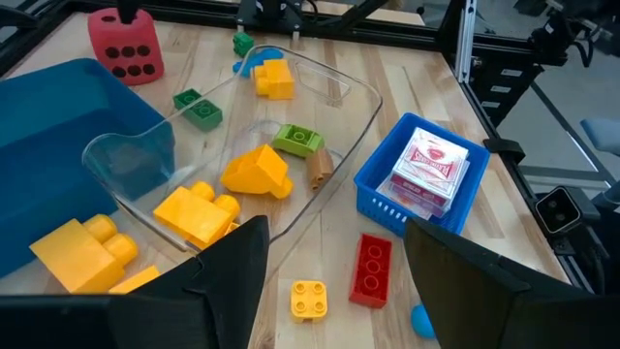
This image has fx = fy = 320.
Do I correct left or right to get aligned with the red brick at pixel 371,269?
Right
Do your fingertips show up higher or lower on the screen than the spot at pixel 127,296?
Higher
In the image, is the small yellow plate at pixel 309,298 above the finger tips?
No
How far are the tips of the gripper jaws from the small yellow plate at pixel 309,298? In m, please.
Approximately 0.189 metres
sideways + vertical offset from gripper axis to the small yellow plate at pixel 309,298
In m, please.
0.013 metres to the left, then 0.139 metres down
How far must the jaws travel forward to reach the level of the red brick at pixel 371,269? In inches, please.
Approximately 6.3 inches
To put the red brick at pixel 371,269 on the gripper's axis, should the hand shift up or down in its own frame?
Down
